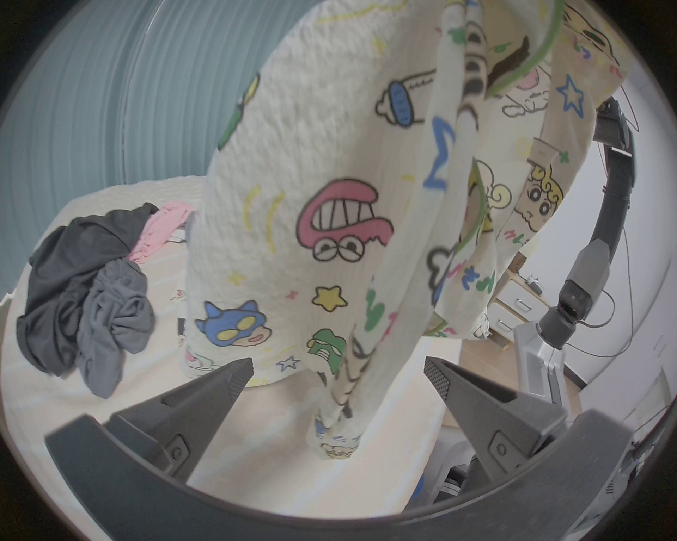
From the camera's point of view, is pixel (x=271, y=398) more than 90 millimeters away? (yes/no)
yes
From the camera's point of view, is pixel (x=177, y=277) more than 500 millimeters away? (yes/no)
no
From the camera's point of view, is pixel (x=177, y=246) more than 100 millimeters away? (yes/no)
yes
